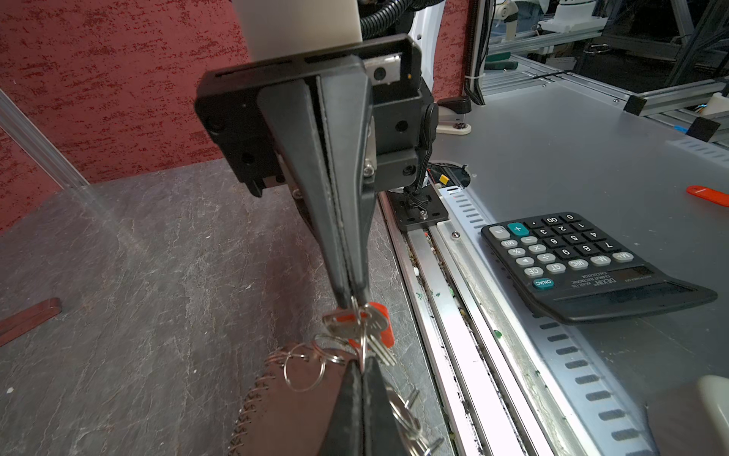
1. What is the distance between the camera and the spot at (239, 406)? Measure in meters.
Approx. 0.226 m
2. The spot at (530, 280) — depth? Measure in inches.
Approx. 9.6 in
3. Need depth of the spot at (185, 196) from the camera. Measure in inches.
Approx. 19.7 in
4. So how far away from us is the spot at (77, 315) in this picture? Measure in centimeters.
Approx. 32.5 cm
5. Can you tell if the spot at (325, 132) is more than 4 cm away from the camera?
Yes
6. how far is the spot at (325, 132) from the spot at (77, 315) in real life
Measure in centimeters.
Approx. 44.0 cm
